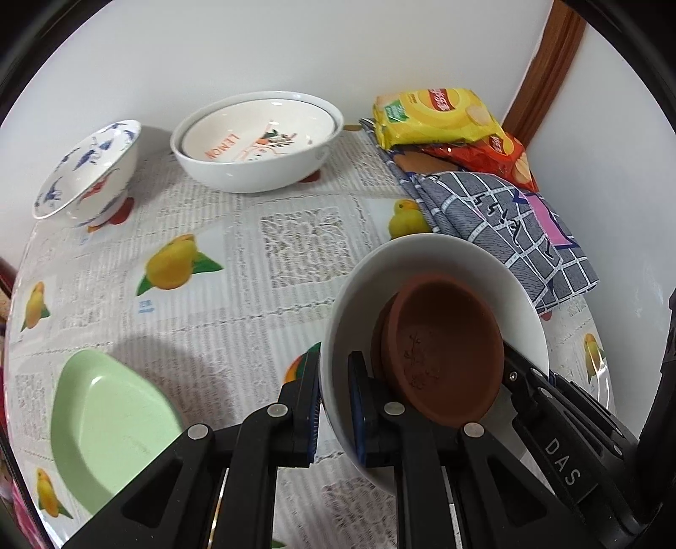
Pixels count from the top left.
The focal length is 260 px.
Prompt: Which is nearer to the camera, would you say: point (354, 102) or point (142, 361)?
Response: Point (142, 361) is nearer the lens.

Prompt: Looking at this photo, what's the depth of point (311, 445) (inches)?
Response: Around 2.6 inches.

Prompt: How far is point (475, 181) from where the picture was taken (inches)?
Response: Looks like 10.3 inches.

